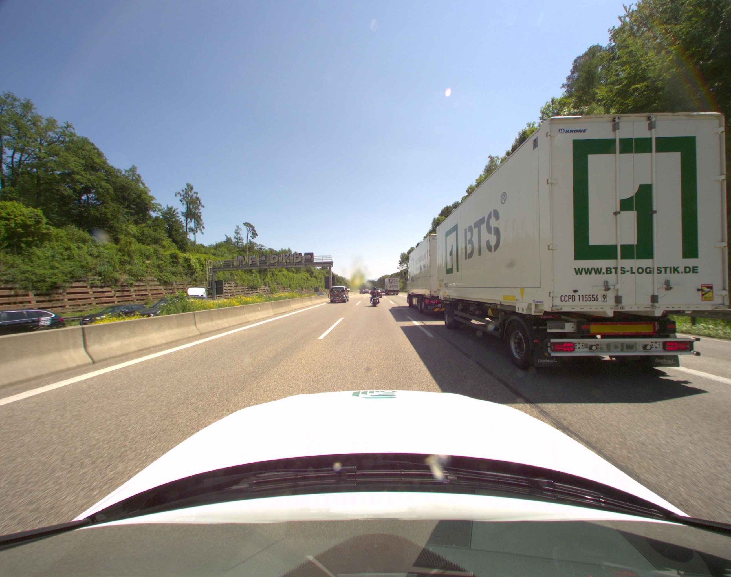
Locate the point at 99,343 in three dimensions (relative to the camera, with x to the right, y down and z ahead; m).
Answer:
(-6.07, 1.25, 6.13)

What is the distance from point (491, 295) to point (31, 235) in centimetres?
3804

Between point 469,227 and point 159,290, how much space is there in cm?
4378

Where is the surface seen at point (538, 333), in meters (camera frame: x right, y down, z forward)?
(2.73, 0.74, 4.45)

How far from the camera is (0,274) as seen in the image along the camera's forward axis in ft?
71.2

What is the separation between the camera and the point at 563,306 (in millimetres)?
3884

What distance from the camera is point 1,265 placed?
22118mm

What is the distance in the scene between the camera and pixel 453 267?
358 inches

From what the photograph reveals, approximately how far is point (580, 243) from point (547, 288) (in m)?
0.87

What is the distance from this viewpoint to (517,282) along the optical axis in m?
4.95

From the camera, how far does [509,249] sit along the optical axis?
5269 millimetres

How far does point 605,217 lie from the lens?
351 centimetres

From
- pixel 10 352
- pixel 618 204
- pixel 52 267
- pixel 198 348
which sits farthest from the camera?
pixel 52 267

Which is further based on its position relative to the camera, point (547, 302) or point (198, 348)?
point (198, 348)

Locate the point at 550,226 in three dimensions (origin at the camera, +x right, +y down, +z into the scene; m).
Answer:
(2.66, -0.89, 4.05)

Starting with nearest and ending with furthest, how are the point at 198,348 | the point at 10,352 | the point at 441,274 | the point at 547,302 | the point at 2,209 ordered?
the point at 547,302, the point at 10,352, the point at 198,348, the point at 441,274, the point at 2,209

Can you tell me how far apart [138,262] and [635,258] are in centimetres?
4615

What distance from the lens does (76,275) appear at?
2700 cm

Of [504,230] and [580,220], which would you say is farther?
[504,230]

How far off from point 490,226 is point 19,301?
35648mm

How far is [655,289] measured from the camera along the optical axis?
138 inches

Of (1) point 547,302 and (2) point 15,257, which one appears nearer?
(1) point 547,302

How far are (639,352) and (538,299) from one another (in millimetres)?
1383
